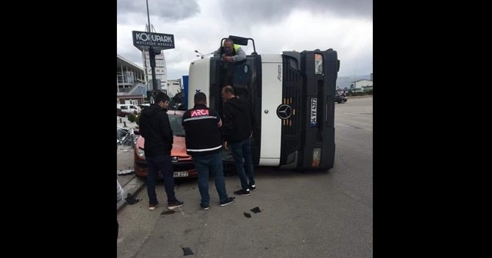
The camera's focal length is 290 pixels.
Grasp planning: width of the man in black jacket near 157,149?
(A) 0.90 m (B) 0.42 m (C) 0.61 m

B

I'd like the distance from the camera to the man in black jacket near 157,149.
(A) 19.62 m (B) 9.20 m (C) 41.82 m (D) 4.32 m

D

Roughly how long would you say the man in black jacket near 157,149 is?
(A) 1.74 m (B) 0.81 m (C) 3.77 m

A

